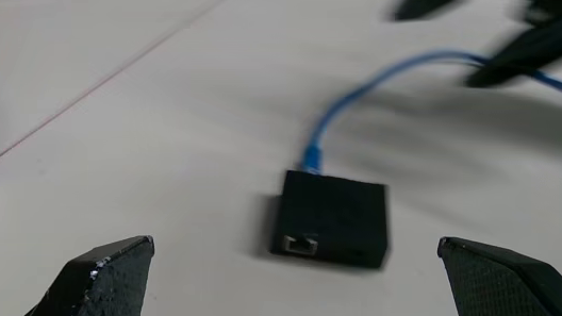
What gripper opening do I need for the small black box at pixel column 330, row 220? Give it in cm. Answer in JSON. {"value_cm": 5.0}
